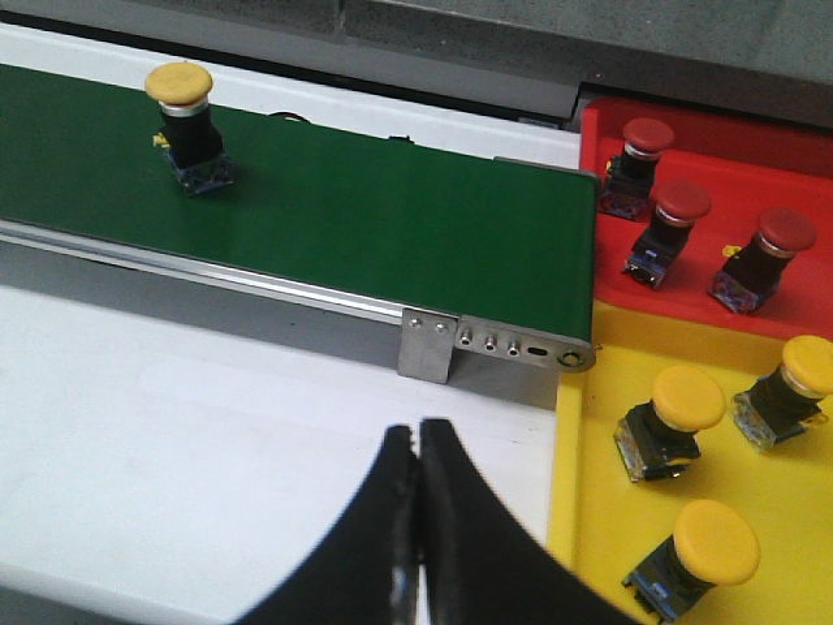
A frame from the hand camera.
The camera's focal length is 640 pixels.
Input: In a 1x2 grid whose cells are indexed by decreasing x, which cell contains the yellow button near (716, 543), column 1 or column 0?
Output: Column 0
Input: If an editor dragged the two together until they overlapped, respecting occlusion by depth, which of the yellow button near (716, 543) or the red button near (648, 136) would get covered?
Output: The red button
